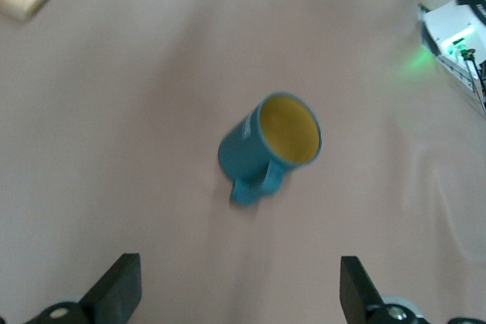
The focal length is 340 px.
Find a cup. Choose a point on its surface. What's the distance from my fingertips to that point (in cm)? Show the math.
Where the fingertips would meet: at (241, 261), depth ≈ 16.4 cm
Cup: at (261, 134), depth ≈ 31.8 cm
Forward = object depth - fingertip depth = 31.8 - 16.4 = 15.4 cm
Right of the fingertips ≈ 0.9 cm
Down from the fingertips ≈ -6.2 cm
Total distance = sqrt(forward^2 + right^2 + down^2) = sqrt(15.4^2 + 0.9^2 + (-6.2)^2) = 16.6 cm
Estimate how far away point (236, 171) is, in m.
0.369
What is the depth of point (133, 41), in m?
0.393
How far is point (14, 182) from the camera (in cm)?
27.6
